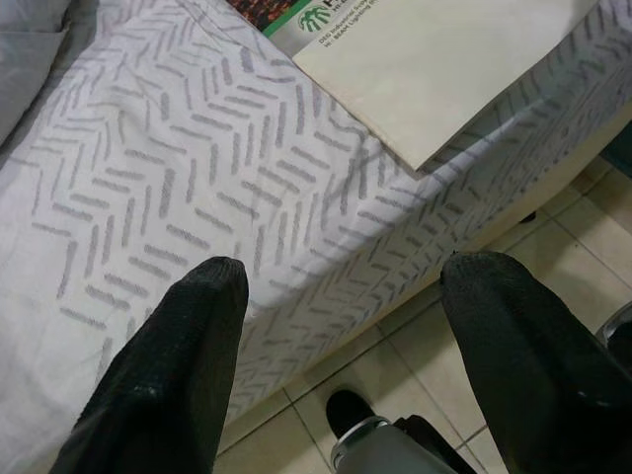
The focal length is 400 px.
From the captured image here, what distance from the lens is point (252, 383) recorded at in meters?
0.38

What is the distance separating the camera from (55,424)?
0.25 meters

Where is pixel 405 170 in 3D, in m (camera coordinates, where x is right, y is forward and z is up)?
(0.056, 0.269, 0.045)

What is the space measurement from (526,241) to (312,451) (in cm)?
53.1

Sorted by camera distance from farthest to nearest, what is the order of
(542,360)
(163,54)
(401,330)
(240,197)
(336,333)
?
1. (401,330)
2. (336,333)
3. (163,54)
4. (240,197)
5. (542,360)

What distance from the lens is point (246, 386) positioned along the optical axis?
37.7cm

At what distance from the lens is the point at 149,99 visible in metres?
0.29

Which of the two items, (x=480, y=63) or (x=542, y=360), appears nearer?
(x=542, y=360)

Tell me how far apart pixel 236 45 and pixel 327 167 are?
0.13m

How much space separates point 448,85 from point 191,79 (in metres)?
0.18

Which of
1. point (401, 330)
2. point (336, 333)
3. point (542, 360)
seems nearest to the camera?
point (542, 360)

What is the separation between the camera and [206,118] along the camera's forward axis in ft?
0.91

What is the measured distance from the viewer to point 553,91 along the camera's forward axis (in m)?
0.30

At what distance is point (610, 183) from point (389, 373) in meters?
0.55

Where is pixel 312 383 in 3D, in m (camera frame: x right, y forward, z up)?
(-0.014, 0.673, -0.245)

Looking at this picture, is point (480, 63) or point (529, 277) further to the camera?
point (480, 63)

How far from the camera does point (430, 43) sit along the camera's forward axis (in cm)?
28.1

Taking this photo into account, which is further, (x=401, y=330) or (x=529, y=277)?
(x=401, y=330)

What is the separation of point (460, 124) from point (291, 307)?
174mm

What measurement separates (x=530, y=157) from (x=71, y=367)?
15.47 inches

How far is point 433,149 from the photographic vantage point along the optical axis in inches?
10.23

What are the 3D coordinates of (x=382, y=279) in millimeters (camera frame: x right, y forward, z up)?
(55, 361, -38)

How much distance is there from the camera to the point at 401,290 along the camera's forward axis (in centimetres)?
43.1
